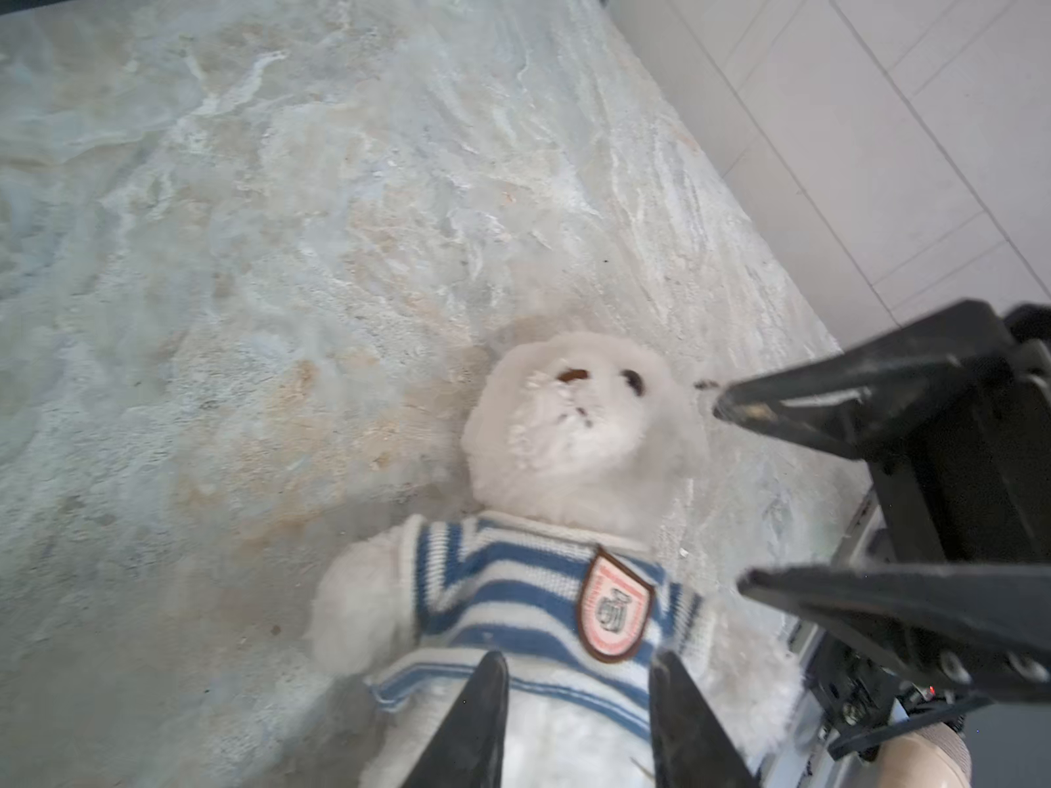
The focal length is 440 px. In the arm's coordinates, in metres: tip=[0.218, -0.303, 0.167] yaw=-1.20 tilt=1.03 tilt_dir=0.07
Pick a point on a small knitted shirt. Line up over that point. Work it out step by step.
Small knitted shirt: pixel (496, 567)
Going straight down, the gripper lands at: (425, 676)
Gap right in the image ≈ 0.008 m
Gap up in the image ≈ 0.037 m
Image right, in the arm's axes = (cos(yaw), sin(yaw)) = (cos(-1.20), sin(-1.20)) = (0.362, -0.932)
Image up, in the arm's axes = (-sin(yaw), cos(yaw)) = (0.932, 0.362)
Move = gap right × image right + gap up × image up = 0.008 × (0.362, -0.932) + 0.037 × (0.932, 0.362) = (0.037, 0.006) m
New position = tip + move = (0.218, -0.303) + (0.037, 0.006) = (0.255, -0.297) m
Length of the move = √(0.037² + 0.006²) = 0.037 m
Lined up before the move (within 0.02 m)? 0.037 ≥ 0.02, so no
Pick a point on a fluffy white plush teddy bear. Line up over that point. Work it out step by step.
Fluffy white plush teddy bear: pixel (540, 581)
Going straight down, the gripper lands at: (425, 676)
Gap right in the image ≈ 0.024 m
Gap up in the image ≈ 0.030 m
Image right, in the arm's axes = (cos(yaw), sin(yaw)) = (cos(-1.20), sin(-1.20)) = (0.362, -0.932)
Image up, in the arm's axes = (-sin(yaw), cos(yaw)) = (0.932, 0.362)
Move = gap right × image right + gap up × image up = 0.024 × (0.362, -0.932) + 0.030 × (0.932, 0.362) = (0.037, -0.012) m
New position = tip + move = (0.218, -0.303) + (0.037, -0.012) = (0.255, -0.315) m
Length of the move = √(0.037² + (-0.012)²) = 0.039 m
Lined up before the move (within 0.02 m)? 0.039 ≥ 0.02, so no
